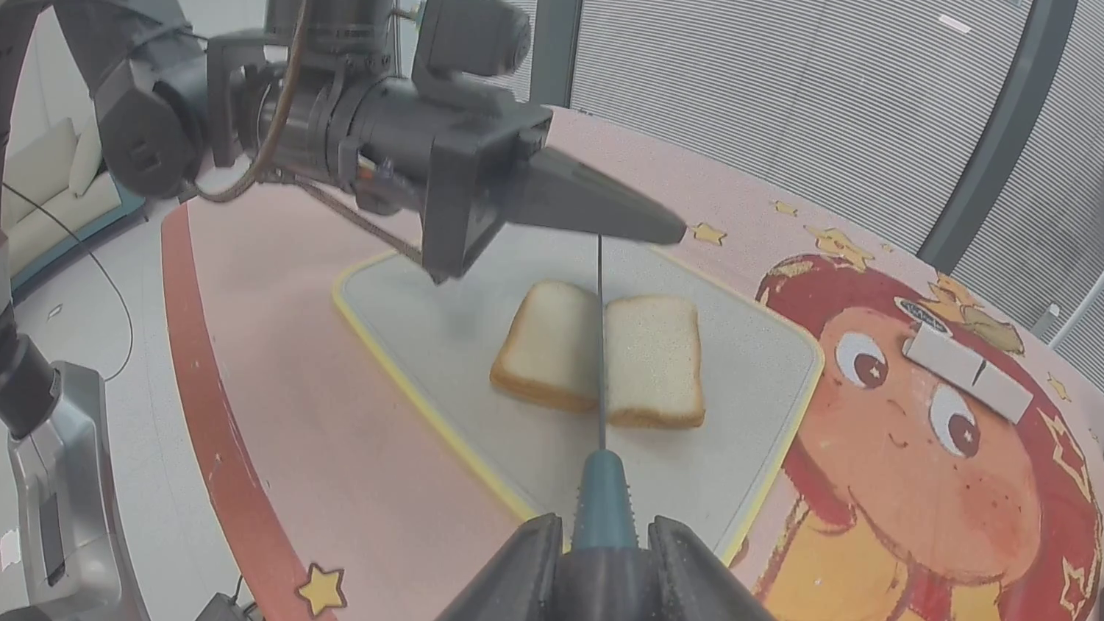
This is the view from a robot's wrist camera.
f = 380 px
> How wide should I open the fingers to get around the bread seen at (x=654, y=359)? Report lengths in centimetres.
Approximately 4.7 cm.
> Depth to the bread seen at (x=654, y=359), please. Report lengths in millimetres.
Approximately 183 mm.
